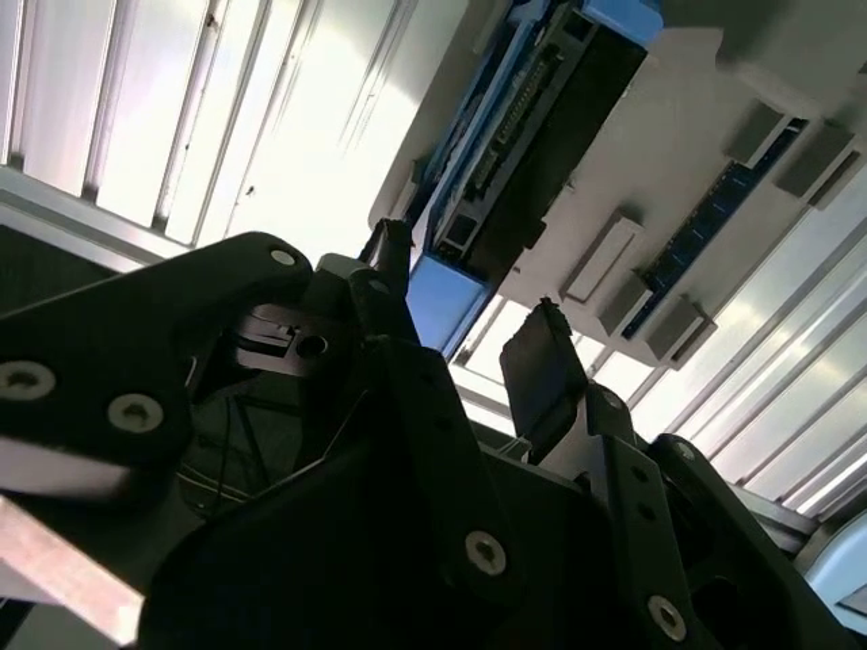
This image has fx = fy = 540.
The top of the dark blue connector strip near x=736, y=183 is 3.0 centimetres above the work surface.
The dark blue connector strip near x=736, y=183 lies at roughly 26.8 centimetres from the camera.
